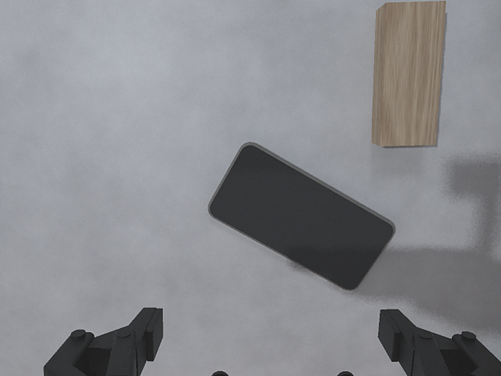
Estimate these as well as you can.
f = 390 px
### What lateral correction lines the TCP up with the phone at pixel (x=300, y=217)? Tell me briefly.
Estimate: 3.4 centimetres to the right.

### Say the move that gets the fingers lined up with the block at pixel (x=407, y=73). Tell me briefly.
It needs 10.8 centimetres to the right and 11.1 centimetres up.

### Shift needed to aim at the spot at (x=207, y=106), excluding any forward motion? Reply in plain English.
Needs 4.4 centimetres to the left and 8.8 centimetres up to point at the spot at (x=207, y=106).

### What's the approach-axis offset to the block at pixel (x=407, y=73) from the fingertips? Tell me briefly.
15.2 centimetres forward.

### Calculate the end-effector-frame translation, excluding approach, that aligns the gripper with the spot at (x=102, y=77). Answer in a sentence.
The move is 12.8 centimetres to the left and 11.1 centimetres up.

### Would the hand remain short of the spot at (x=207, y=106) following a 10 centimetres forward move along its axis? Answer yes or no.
yes

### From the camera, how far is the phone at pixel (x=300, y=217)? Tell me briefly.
About 33.2 centimetres from the camera.

